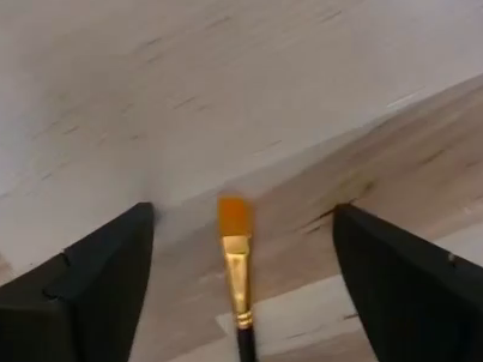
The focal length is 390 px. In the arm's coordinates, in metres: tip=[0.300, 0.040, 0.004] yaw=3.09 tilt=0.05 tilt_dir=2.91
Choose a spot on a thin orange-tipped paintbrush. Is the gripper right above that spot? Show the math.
Thin orange-tipped paintbrush: at (235, 213)
Where the gripper would land: (243, 225)
Gap right in the picture ≈ -0.003 m
Gap up in the picture ≈ 0.004 m
Picture right, in the arm's axes = (cos(yaw), sin(yaw)) = (cos(3.09), sin(3.09)) = (-0.999, 0.052)
Picture up, in the arm's axes = (-sin(yaw), cos(yaw)) = (-0.052, -0.999)
Move = gap right × picture right + gap up × picture up = -0.003 × (-0.999, 0.052) + 0.004 × (-0.052, -0.999) = (0.003, -0.004) m
New position = tip + move = (0.300, 0.040) + (0.003, -0.004) = (0.303, 0.036) m
Distance to move = √(0.003² + (-0.004)²) = 0.005 m
Lined up (within 0.02 m)? 0.005 < 0.02, so yes
